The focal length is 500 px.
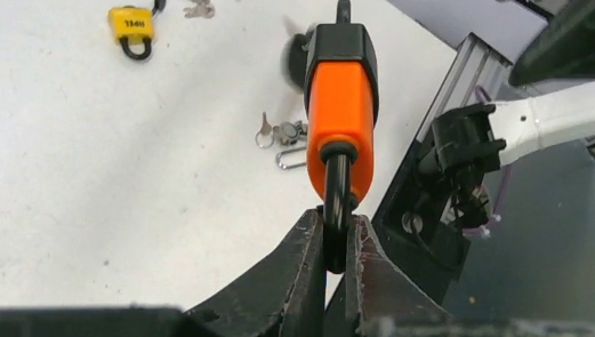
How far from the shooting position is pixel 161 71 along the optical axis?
2.065 ft

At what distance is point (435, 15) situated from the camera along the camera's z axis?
82.7cm

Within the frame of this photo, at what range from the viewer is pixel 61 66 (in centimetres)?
59.4

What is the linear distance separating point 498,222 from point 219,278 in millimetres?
400

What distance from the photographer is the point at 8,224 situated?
51.4cm

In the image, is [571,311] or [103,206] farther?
[571,311]

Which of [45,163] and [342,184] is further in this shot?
[45,163]

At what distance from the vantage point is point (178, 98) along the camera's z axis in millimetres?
621

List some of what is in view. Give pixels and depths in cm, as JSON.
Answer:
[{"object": "yellow padlock", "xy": [133, 25], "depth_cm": 61.6}]

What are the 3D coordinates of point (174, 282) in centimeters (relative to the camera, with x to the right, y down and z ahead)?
(-12.6, 11.9, 53.4)

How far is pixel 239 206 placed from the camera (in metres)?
0.59

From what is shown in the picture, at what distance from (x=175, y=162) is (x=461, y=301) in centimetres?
39.4

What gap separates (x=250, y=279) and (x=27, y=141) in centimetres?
53.4

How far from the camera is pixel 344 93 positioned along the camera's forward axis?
0.14 m

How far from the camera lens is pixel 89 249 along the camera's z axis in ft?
1.72

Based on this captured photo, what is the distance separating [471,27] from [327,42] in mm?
757

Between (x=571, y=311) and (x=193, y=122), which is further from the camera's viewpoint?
(x=571, y=311)

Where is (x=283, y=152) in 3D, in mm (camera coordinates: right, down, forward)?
(-15, -20, 629)
